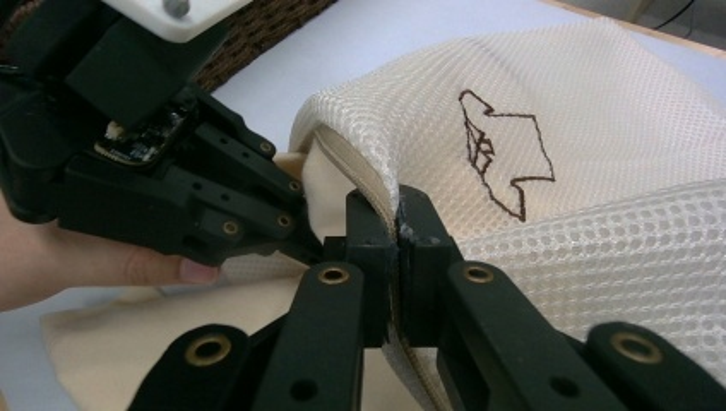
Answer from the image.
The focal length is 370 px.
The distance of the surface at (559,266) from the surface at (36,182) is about 15 centimeters.
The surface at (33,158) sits 10 centimeters from the camera.
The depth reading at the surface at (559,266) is 11 centimeters.
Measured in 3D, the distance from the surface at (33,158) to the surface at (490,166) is 21 centimeters.
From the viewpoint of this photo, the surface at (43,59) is 10 centimeters away.
